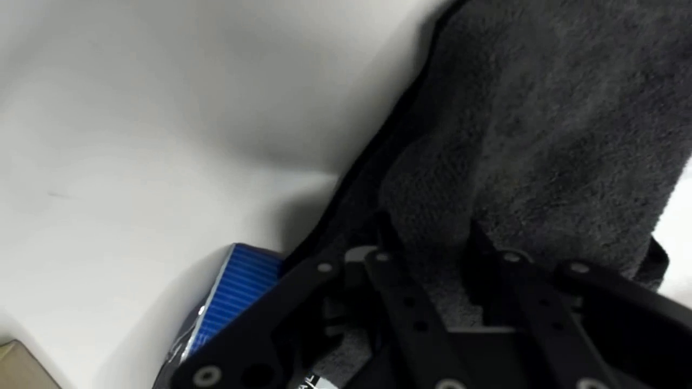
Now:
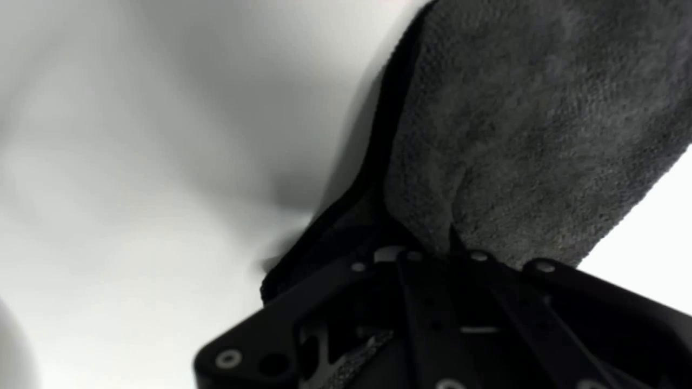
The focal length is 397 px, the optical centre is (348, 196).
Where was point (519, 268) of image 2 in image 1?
moved
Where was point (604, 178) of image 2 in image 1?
moved
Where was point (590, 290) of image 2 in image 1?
on the gripper
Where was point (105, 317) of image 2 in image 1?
out of view
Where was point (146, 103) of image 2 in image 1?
out of view
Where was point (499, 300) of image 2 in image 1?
on the gripper
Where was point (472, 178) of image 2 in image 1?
moved
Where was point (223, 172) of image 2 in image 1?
out of view
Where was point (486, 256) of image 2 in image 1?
on the gripper
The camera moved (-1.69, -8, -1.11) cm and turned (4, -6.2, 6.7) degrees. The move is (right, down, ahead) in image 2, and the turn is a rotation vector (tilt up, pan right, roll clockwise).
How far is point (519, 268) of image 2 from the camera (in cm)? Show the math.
In image 1: it moved, so can't triangulate
Depth by eye ≈ 17.1 cm
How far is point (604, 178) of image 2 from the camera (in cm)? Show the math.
In image 1: it moved, so can't triangulate
Depth by eye ≈ 16.4 cm
